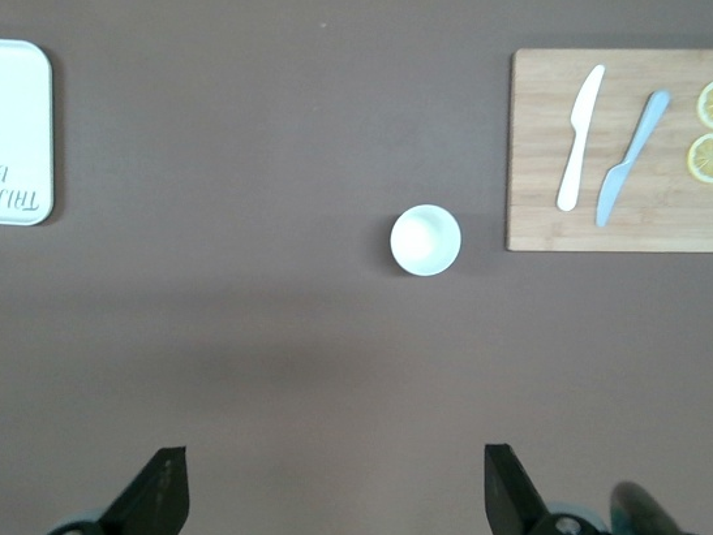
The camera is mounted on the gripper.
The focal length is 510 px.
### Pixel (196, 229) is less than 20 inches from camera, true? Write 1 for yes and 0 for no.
0

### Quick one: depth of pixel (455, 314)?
Roughly 25.1 inches

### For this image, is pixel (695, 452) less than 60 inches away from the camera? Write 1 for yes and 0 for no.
1

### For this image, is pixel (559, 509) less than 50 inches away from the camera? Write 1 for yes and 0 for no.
1

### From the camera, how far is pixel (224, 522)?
Roughly 26.7 inches

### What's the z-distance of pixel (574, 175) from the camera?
Roughly 23.6 inches

